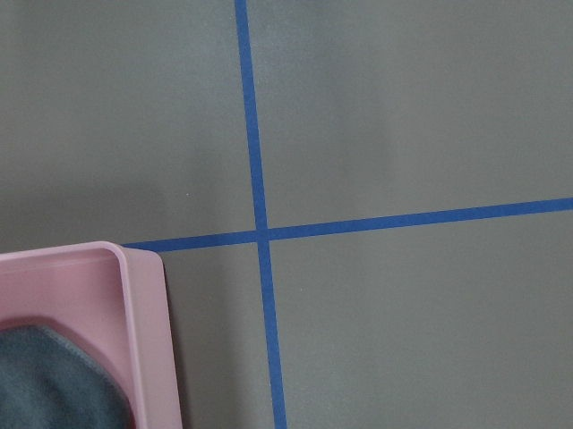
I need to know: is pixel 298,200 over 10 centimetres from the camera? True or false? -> true
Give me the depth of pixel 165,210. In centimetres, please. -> Roughly 35.3 centimetres.
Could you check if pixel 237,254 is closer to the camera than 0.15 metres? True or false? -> false
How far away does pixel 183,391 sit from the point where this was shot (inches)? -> Roughly 13.6 inches.
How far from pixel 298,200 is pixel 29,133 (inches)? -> Roughly 9.4 inches in a straight line.
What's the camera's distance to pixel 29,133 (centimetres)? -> The depth is 35.7 centimetres.
